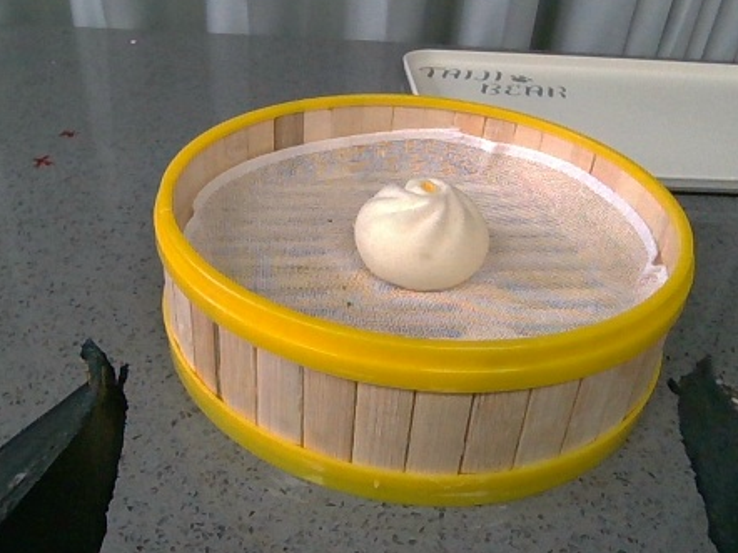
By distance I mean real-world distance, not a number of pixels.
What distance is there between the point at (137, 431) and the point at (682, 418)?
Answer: The distance is about 0.202 m.
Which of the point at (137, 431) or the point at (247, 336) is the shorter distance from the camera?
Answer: The point at (247, 336) is in front.
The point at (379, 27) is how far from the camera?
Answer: 0.726 m, roughly.
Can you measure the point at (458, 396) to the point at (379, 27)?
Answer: Somewhere around 0.607 m.
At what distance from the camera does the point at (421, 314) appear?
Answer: Roughly 0.278 m from the viewpoint.
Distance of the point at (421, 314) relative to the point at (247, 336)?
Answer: The distance is about 0.090 m.
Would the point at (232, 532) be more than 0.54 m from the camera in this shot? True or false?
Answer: false
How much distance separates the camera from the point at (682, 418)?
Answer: Close to 0.103 m.
